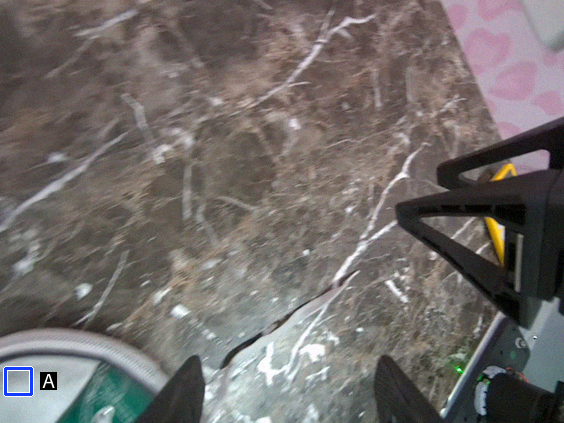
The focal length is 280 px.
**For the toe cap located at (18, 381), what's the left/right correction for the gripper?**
Close to 146 millimeters to the left.

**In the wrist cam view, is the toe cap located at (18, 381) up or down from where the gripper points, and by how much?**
Roughly 58 millimeters down.

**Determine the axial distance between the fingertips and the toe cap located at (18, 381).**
Approx. 37 millimeters.

